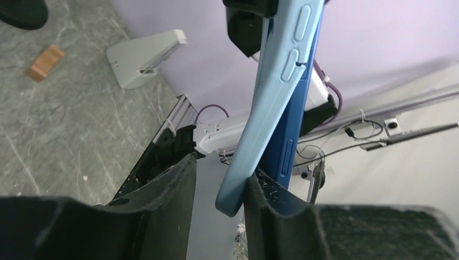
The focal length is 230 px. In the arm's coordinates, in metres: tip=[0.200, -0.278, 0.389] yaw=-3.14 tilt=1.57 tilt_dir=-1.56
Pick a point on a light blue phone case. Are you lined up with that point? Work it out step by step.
Light blue phone case: at (271, 108)
Spot straight below the gripper: left of the picture
Gap right in the picture ≈ -0.038 m, after correcting for the viewing angle (in raw pixels, the point is right of the landing spot)
Gap up in the picture ≈ -0.014 m
Picture right, in the arm's axes = (cos(yaw), sin(yaw)) = (cos(-3.14), sin(-3.14)) = (-1.000, -0.002)
Picture up, in the arm's axes = (-sin(yaw), cos(yaw)) = (0.002, -1.000)
Move = gap right × picture right + gap up × picture up = -0.038 × (-1.000, -0.002) + (-0.014) × (0.002, -1.000) = (0.038, 0.014) m
Target = tip + move = (0.200, -0.278) + (0.038, 0.014) = (0.238, -0.264) m
Length of the move = √(0.038² + 0.014²) = 0.040 m
Lined up (within 0.02 m)? 0.040 ≥ 0.02, so no
